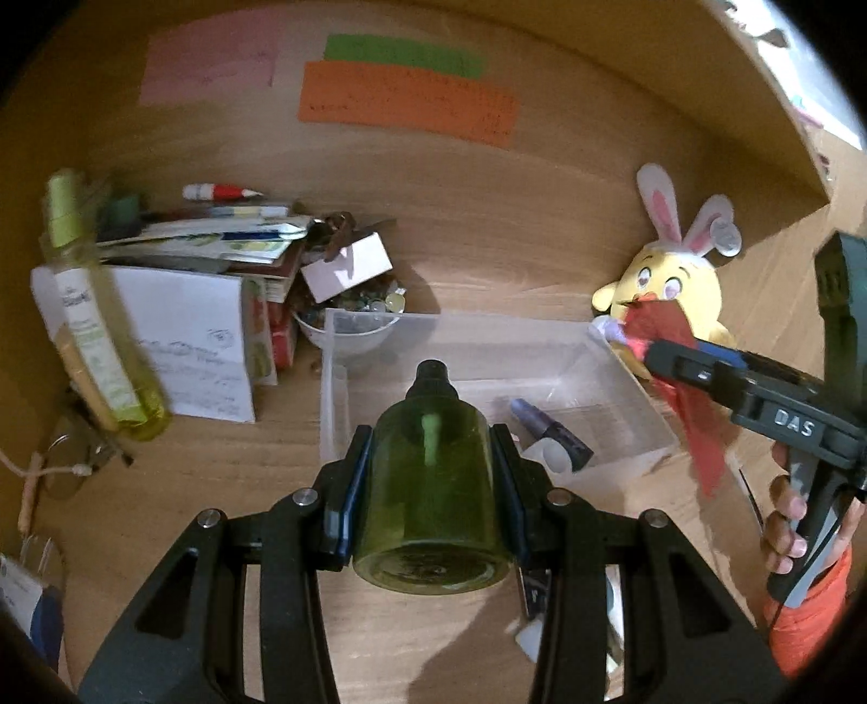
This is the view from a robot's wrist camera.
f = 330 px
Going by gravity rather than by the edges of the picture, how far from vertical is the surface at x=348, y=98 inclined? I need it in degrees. 1 deg
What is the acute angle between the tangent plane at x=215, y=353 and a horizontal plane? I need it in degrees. 89 deg
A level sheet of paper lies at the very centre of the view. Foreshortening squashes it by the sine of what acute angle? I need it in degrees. 39 deg
